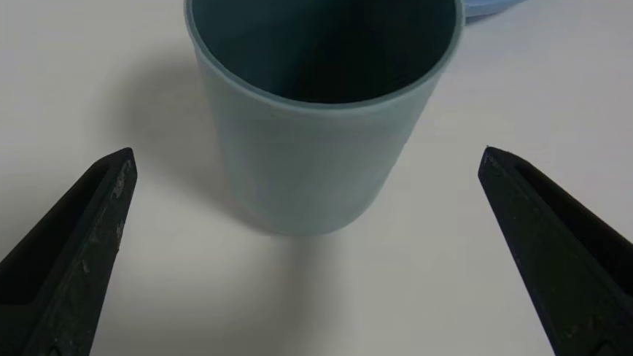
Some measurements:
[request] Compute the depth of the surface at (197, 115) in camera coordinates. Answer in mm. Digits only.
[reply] 227
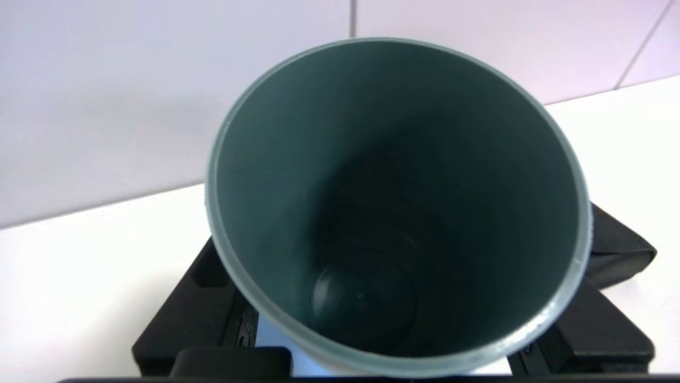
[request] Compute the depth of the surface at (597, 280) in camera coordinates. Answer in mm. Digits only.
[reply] 255
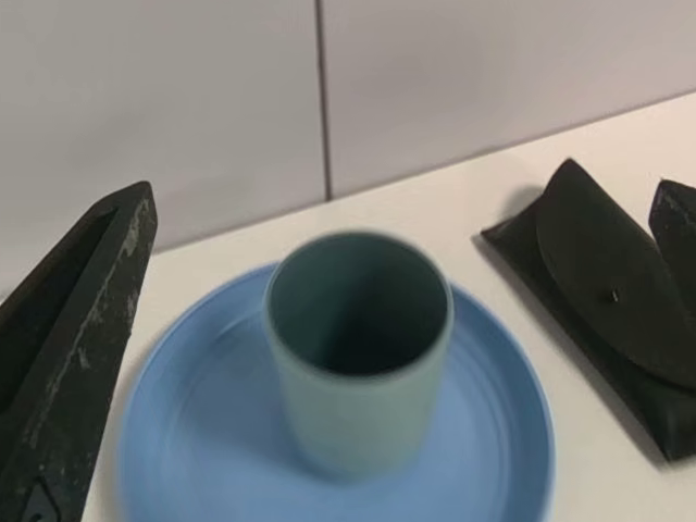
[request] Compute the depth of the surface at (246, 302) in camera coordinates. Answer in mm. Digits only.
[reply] 392
